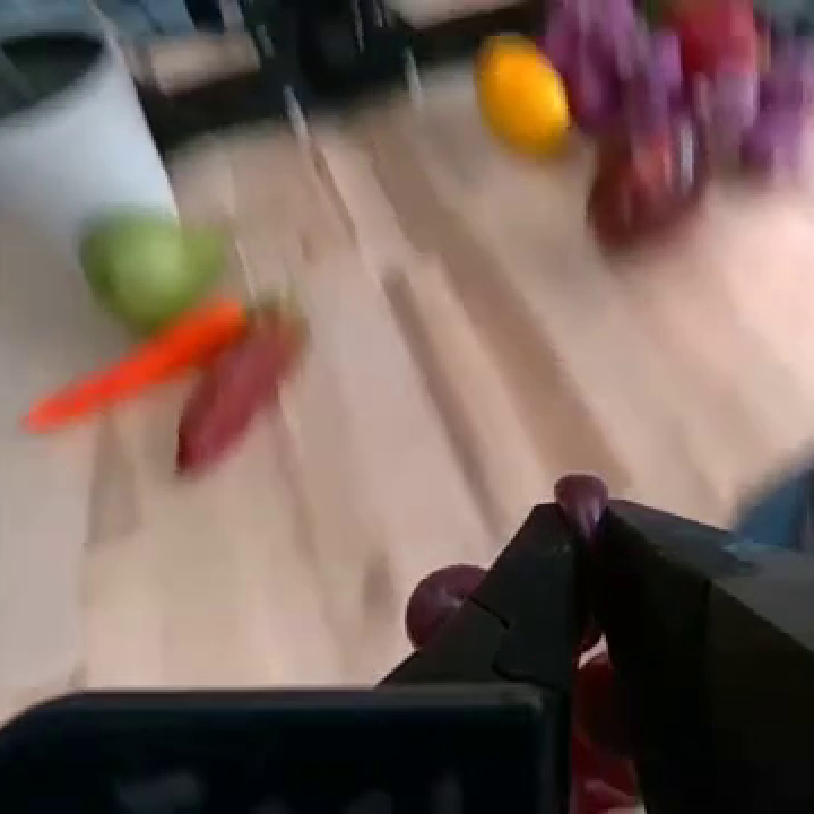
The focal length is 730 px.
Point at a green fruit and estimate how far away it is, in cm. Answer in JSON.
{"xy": [150, 258], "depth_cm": 46.2}
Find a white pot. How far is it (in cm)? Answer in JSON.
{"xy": [59, 161], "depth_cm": 44.0}
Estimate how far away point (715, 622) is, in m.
0.065
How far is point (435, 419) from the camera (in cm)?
45.0
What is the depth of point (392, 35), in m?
0.639
